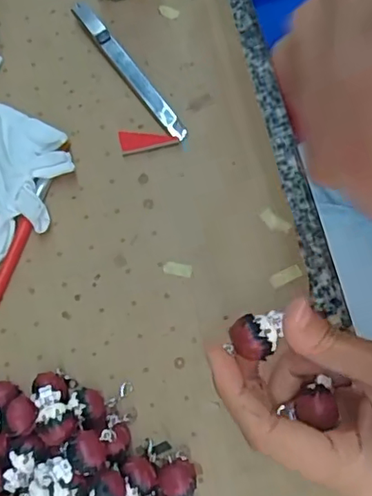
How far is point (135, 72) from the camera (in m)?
0.363
